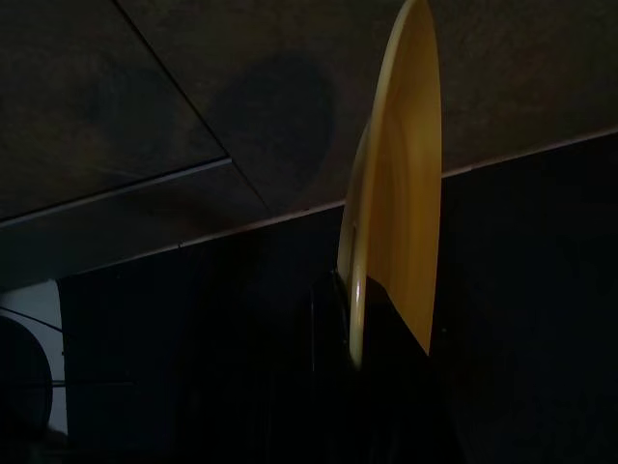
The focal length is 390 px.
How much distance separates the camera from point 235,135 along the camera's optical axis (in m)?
0.388

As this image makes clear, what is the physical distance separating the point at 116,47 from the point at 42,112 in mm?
89

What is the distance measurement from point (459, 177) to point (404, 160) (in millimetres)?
591

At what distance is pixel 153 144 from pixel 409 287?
278 mm

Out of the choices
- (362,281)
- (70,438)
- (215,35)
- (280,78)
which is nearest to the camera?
(362,281)

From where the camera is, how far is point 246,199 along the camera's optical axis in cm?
56.9

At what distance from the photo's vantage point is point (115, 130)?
1.085 ft

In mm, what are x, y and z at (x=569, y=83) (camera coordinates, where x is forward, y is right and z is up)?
(456, 310, 172)

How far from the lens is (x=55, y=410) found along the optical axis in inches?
29.42

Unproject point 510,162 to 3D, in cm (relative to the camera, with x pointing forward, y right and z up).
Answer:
(73.2, 38.5, 12.5)

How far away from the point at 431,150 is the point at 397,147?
36 mm

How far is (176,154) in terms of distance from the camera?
1.294 feet

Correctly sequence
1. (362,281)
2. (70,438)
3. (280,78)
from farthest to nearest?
(70,438), (280,78), (362,281)

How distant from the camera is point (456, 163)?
66.4 cm

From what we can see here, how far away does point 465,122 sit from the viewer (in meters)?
0.495

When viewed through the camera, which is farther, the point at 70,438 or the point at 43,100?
the point at 70,438

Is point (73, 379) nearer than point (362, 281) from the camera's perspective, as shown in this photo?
No

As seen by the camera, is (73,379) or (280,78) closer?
(280,78)

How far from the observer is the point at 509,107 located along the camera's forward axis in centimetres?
48.5

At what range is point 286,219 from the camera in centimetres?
75.3

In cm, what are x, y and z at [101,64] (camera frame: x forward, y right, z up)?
(25.9, -13.8, 11.0)

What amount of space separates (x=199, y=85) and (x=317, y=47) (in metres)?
0.096

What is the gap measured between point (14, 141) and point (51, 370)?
2.073 ft
